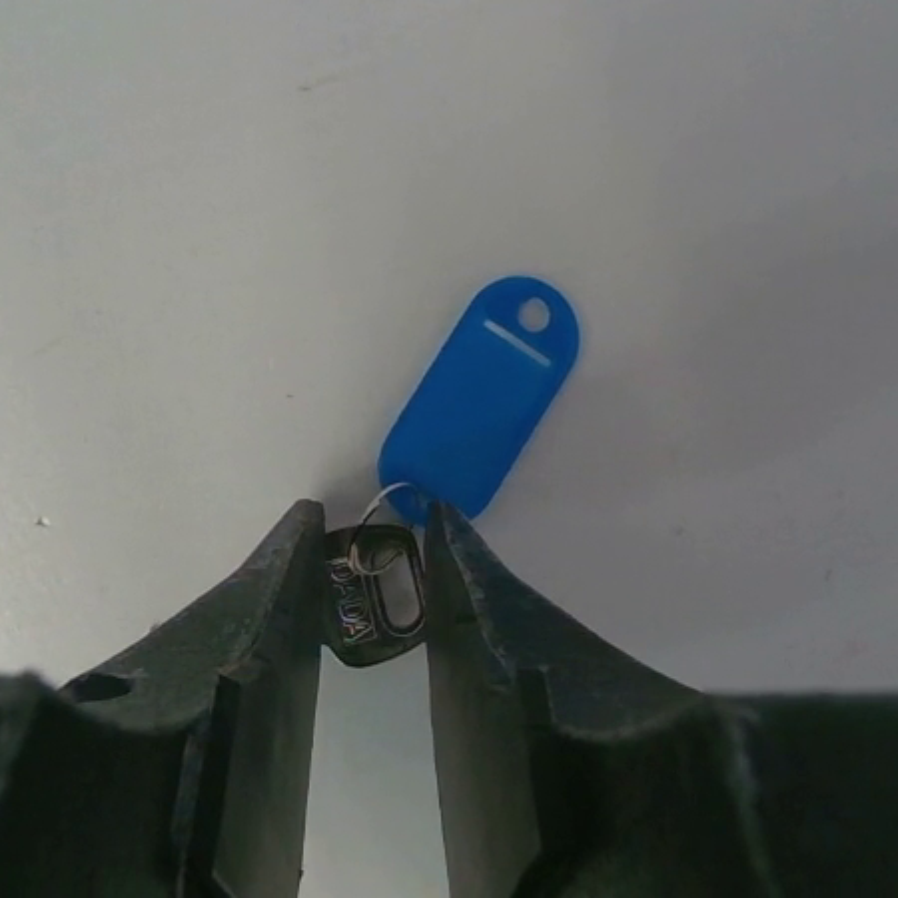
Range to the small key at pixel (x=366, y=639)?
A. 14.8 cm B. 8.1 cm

A

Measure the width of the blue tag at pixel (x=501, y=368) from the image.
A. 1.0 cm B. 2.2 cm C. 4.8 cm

B

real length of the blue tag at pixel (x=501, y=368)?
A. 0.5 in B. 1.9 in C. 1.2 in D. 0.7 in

B

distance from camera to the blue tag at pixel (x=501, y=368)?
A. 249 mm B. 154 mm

B

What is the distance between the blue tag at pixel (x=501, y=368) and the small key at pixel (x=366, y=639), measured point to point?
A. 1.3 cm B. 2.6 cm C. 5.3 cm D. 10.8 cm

C

